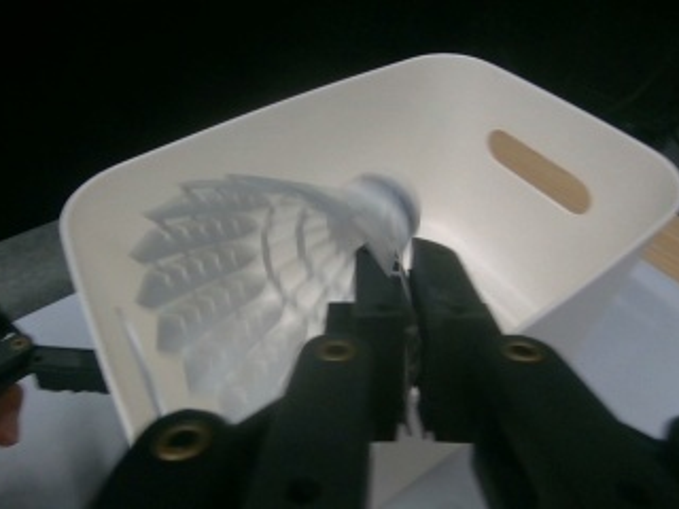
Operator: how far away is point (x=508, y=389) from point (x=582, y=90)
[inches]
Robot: around 60.5 inches
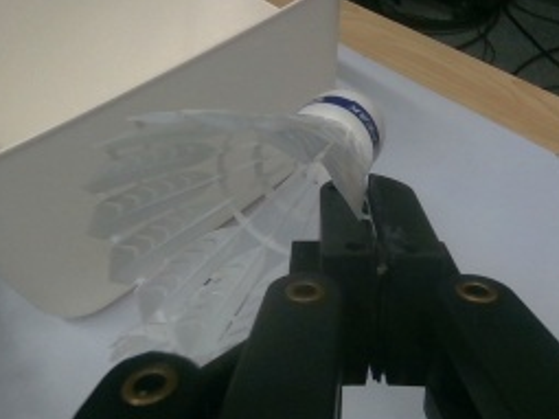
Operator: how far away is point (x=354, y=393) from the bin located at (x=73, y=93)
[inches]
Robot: around 12.3 inches
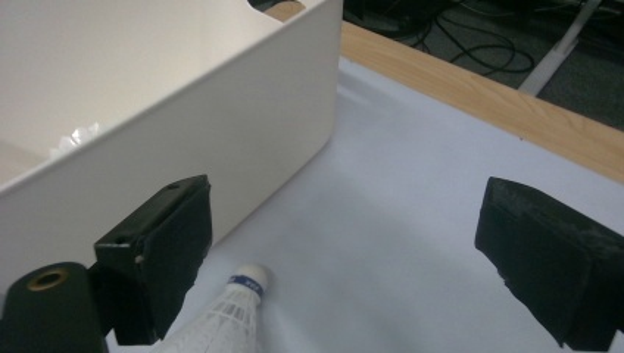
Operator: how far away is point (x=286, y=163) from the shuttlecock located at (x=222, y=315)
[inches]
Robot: around 4.6 inches
